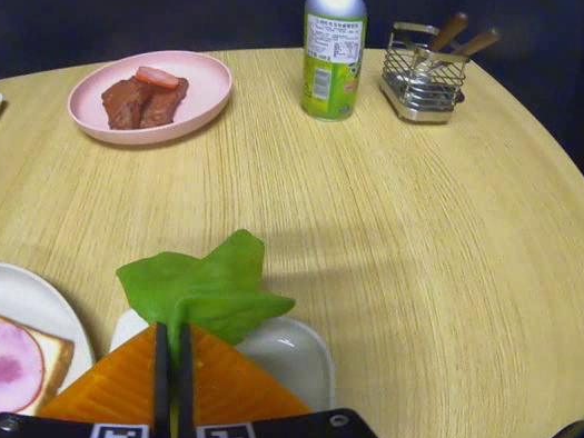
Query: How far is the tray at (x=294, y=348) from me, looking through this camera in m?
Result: The depth is 0.215 meters.
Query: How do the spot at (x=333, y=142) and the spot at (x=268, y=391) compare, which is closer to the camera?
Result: The spot at (x=268, y=391), it seems.
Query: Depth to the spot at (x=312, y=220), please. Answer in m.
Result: Estimated at 0.308 meters.
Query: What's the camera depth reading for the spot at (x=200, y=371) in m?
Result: Estimated at 0.109 meters.
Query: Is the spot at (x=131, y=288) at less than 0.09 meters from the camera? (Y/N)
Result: N.
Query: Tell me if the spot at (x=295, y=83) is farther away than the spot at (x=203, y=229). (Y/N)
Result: Y.
